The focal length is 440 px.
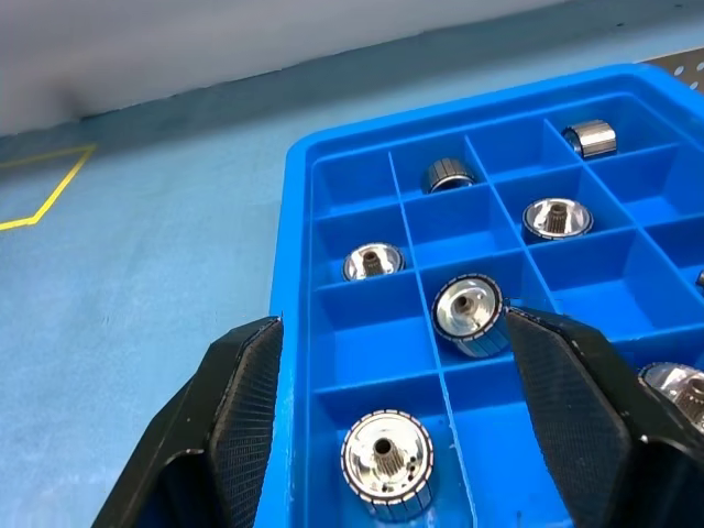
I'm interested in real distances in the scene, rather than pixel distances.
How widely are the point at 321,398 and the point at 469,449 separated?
0.062m

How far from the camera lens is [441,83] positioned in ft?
1.410

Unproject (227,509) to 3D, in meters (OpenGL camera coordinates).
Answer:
(-0.019, -0.037, -0.066)

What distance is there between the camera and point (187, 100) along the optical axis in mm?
569

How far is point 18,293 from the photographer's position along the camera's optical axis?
0.346 metres

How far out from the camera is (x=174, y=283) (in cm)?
30.9

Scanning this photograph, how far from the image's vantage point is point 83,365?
27.2 cm

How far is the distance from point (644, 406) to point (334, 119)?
40.8 cm

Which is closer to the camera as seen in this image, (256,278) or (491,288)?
(491,288)

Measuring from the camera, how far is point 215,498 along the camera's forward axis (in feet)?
0.210

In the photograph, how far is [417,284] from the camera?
207 mm

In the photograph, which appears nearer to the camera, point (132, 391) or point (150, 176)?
point (132, 391)

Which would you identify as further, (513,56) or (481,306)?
(513,56)

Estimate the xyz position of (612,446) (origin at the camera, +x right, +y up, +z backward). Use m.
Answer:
(0.039, -0.026, -0.064)

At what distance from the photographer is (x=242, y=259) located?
1.017 ft

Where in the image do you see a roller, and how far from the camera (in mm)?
(387, 462), 160 mm

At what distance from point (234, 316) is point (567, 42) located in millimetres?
417

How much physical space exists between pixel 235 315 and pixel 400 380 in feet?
0.449
